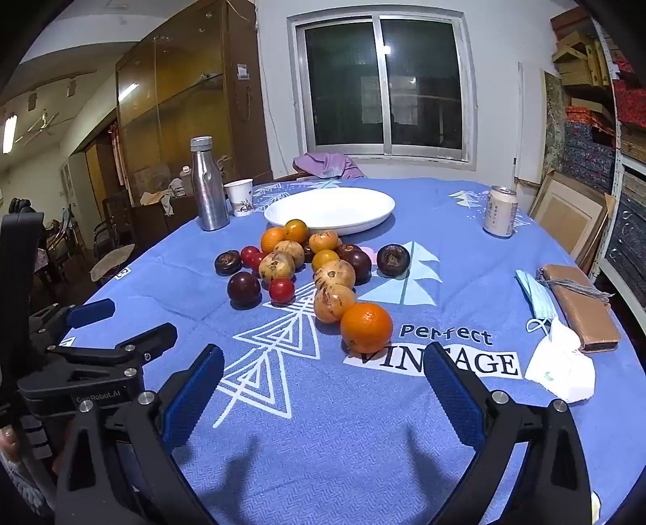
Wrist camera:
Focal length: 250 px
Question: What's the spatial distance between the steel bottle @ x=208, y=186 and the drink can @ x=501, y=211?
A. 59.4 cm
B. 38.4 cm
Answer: A

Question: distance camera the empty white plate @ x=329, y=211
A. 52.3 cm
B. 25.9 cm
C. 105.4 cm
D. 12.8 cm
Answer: A

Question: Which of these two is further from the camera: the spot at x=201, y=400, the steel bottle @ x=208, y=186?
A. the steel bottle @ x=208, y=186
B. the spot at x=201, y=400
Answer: A

